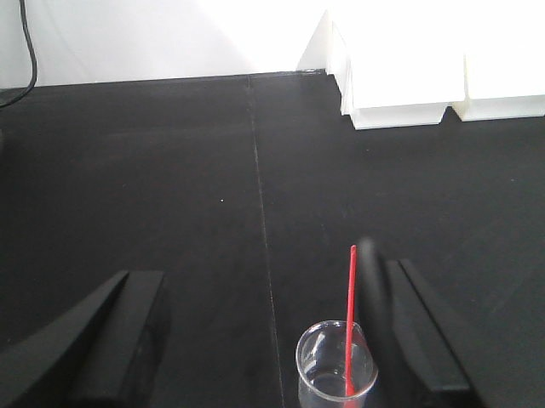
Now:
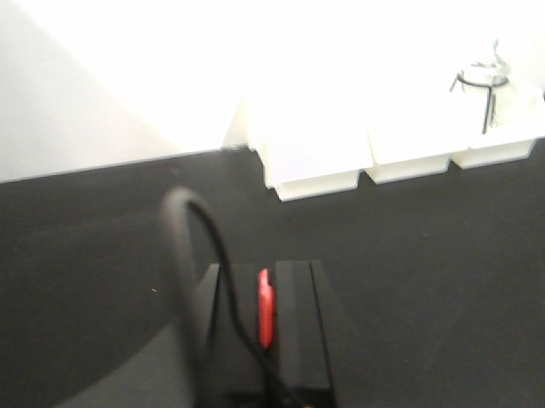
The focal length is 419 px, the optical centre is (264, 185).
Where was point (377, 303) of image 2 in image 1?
[450, 241]
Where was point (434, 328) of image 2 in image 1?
[510, 273]
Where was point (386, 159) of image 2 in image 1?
[479, 94]
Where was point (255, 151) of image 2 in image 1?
[332, 77]
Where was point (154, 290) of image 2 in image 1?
[222, 200]
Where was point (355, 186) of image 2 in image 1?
[438, 121]
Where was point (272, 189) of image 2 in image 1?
[347, 115]
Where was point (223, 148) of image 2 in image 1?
[298, 71]
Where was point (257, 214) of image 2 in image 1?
[329, 140]
